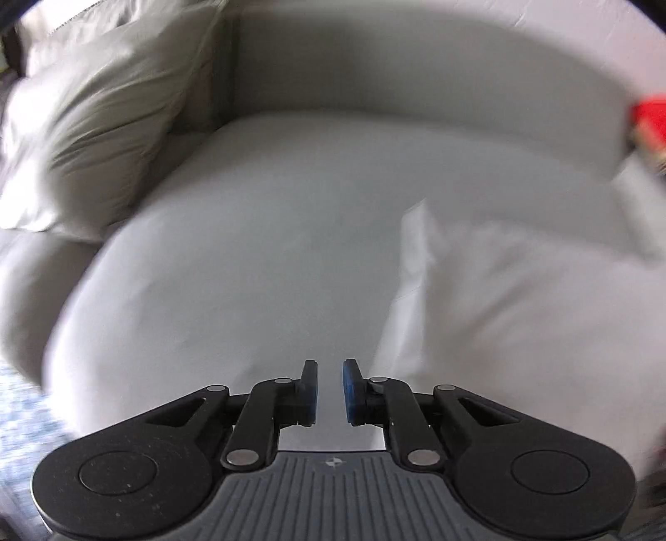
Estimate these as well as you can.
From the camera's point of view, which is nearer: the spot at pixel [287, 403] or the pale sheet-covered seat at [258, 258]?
The spot at pixel [287, 403]
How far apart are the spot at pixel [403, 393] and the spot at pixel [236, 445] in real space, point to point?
55 millimetres
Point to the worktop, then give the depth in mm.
I don't see the worktop anywhere in the frame.
